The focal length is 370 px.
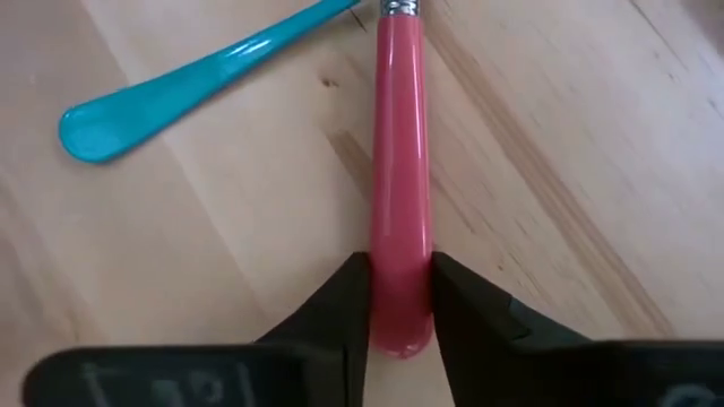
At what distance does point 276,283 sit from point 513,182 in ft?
0.234

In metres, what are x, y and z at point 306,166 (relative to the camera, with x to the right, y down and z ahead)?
(-0.017, -0.011, 0.103)

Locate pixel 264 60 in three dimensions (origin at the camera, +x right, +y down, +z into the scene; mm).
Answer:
(-29, -41, 103)

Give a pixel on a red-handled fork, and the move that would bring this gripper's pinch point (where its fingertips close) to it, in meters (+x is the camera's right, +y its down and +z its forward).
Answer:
(401, 135), offset (-0.002, -0.036, -0.017)

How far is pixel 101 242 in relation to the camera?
0.104 metres

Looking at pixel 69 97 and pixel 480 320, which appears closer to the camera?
pixel 480 320

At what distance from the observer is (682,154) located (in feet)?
0.326

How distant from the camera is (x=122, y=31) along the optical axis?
0.346 ft

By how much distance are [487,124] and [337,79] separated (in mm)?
44

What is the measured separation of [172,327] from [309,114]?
0.071m

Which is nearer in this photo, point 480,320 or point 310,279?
point 480,320

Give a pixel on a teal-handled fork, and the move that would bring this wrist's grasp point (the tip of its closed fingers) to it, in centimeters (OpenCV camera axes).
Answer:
(194, 78), offset (-6.0, -5.4, -0.6)

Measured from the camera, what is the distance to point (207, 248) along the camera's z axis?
10.3 cm

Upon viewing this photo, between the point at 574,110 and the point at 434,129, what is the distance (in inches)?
1.53

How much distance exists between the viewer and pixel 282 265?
0.102m

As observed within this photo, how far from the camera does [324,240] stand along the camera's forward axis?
4.01 inches

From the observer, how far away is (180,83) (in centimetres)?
10.3

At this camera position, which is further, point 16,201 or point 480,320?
point 16,201

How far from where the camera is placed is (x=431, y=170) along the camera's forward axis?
10.2cm
